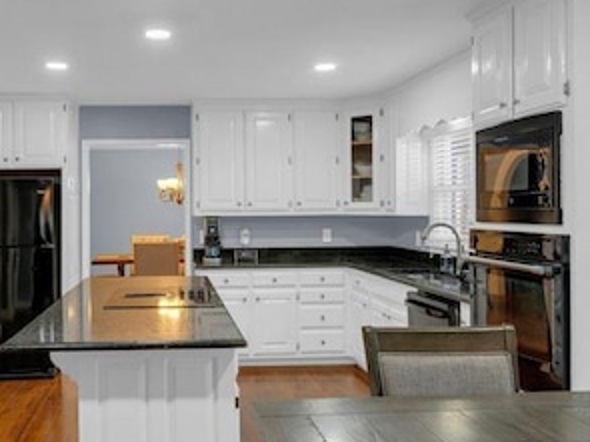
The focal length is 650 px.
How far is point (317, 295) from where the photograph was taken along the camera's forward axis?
5685mm

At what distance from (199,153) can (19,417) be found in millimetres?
2725

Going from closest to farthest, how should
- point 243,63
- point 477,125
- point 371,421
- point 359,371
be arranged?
point 371,421, point 477,125, point 243,63, point 359,371

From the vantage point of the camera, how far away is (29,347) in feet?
6.91

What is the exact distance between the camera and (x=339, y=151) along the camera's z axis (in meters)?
6.03

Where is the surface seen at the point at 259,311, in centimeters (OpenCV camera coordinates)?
(-32, 77, 557)

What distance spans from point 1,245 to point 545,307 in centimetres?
397

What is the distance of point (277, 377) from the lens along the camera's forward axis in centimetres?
534

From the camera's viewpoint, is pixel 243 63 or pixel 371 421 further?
pixel 243 63

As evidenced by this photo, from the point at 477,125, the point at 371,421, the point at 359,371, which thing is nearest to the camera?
the point at 371,421

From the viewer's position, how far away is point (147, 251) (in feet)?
17.3

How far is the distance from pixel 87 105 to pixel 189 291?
2.85 metres

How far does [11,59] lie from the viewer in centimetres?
408

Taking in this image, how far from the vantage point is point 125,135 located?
5.90 m

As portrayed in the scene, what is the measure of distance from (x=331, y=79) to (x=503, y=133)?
2036 mm

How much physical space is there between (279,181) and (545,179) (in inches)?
123

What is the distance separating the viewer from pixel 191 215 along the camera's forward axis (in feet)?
19.2

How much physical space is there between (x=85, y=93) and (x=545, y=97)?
3.60m

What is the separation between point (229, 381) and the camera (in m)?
2.38

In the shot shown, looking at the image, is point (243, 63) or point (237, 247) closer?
point (243, 63)

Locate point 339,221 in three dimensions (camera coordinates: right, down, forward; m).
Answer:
(0.39, 0.01, 6.33)

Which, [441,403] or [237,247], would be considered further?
[237,247]

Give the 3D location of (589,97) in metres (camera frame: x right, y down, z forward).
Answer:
(1.18, -0.50, 2.92)
